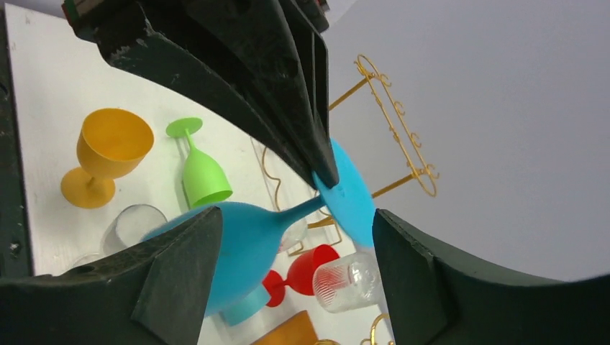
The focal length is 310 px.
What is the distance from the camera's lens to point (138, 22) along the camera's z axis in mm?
88

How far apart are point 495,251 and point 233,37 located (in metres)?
0.74

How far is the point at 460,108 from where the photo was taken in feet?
2.27

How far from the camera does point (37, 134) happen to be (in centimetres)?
48.8

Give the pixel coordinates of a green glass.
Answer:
(205, 176)

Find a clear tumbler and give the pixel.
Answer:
(133,223)

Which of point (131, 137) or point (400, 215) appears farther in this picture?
point (400, 215)

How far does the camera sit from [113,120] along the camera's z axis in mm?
419

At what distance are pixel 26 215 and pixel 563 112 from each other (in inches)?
35.22

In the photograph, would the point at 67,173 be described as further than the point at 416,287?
Yes

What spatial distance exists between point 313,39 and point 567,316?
0.489 feet

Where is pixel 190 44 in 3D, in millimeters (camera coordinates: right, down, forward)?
(-37, -42, 102)

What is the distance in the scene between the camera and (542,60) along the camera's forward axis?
581 mm

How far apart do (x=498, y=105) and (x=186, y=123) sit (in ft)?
2.09

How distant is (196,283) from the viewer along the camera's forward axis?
112 mm

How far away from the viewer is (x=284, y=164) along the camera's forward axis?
85.5cm

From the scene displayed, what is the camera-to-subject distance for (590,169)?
54.4 centimetres

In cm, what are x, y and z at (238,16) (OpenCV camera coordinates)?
(-1.9, -4.6, 9.2)

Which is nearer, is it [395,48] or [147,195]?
[147,195]
